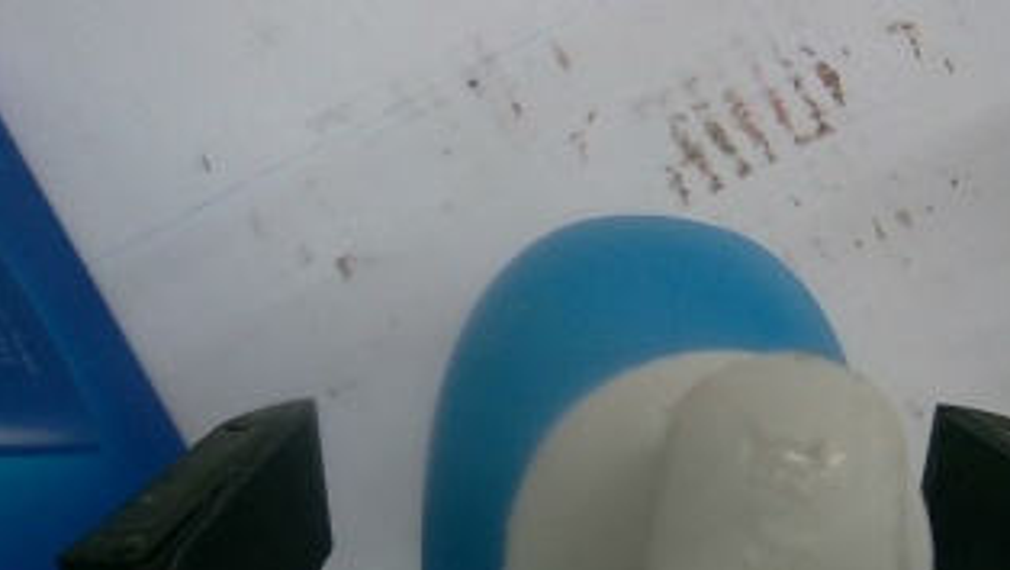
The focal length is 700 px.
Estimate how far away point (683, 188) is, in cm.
24.2
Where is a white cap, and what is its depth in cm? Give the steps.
Position in the image: (722, 565)
Edge pixels: (506, 560), (931, 560)
Span in pixels = 931 − 506 = 425 px
Real span ≈ 2.9 cm
Depth = focal length × real span ÷ span in pixels = 700 × 2.9 ÷ 425 = 4.8 cm
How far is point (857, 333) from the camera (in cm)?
24.5
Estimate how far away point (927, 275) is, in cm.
24.6
